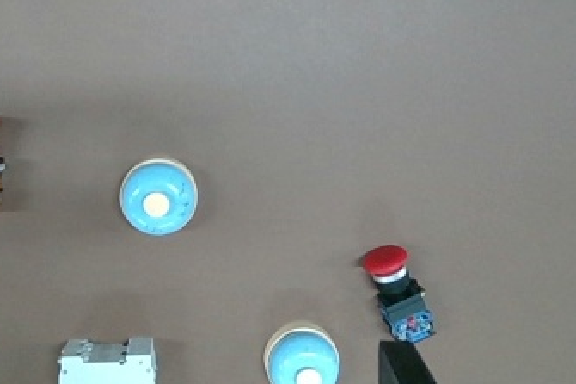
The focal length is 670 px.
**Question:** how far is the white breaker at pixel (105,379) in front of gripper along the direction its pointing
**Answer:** 35.4 cm

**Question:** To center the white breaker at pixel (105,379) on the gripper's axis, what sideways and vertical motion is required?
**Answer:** left: 8.3 cm, down: 20.0 cm

